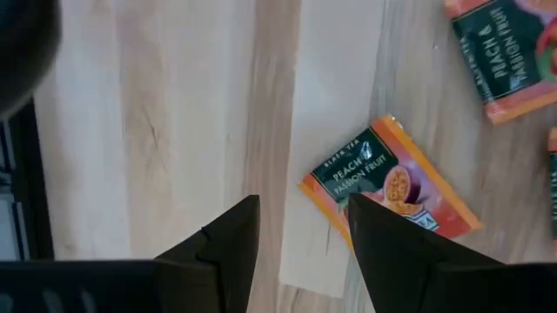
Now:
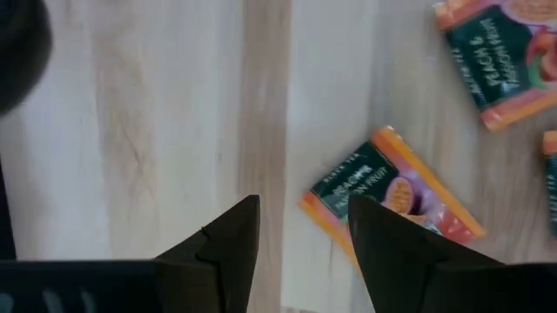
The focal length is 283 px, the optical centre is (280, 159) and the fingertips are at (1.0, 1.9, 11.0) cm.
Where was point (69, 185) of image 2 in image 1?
[94, 160]
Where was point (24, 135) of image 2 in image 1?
[58, 109]
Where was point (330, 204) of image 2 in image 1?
[330, 188]
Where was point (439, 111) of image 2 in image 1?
[442, 102]
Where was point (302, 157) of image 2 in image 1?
[305, 142]
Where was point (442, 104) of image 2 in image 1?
[446, 95]
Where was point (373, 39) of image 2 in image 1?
[380, 29]
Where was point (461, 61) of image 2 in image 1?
[467, 51]
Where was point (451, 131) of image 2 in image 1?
[453, 123]
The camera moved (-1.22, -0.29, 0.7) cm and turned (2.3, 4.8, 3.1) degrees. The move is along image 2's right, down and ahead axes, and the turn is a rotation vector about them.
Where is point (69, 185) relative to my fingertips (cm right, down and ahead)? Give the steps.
In image 1: (94, 160)
Lens distortion: small, but the parallax is too slight for a reliable depth
Estimated depth: about 20.4 cm
Right of the camera: about -15.4 cm
Down from the camera: about 1.9 cm
From the fingertips = (right, down, depth) - fingertips = (-15.4, 1.9, 20.4) - (1.0, 1.9, 11.0) = (-16.4, 0.0, 9.4) cm
Would the fingertips close on that exact spot? no
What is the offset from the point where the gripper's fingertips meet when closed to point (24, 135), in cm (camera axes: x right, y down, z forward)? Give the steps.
In image 1: (58, 109)
Lens distortion: small
Without the rotation = (58, 109) rotated by (-2.3, -4.8, -3.1) degrees = (16, 131)
Parallax in x = 16 - 24 = -8 px, too small to triangulate
Estimated depth: about 20.4 cm
Right of the camera: about -18.7 cm
Down from the camera: about -1.7 cm
From the fingertips = (right, down, depth) - fingertips = (-18.7, -1.7, 20.4) - (1.0, 1.9, 11.0) = (-19.7, -3.6, 9.4) cm
Would the fingertips close on that exact spot? no
